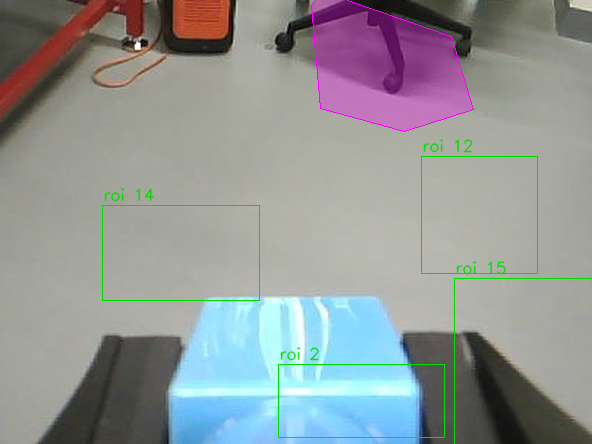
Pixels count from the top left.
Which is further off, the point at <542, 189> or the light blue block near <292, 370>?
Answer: the point at <542, 189>
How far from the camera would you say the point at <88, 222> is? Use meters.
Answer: 1.64 meters
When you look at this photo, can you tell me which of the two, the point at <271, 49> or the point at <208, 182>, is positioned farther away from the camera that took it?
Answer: the point at <271, 49>
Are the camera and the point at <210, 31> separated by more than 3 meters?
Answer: no
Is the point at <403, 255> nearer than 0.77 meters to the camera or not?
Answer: no
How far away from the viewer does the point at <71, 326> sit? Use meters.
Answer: 1.43 meters
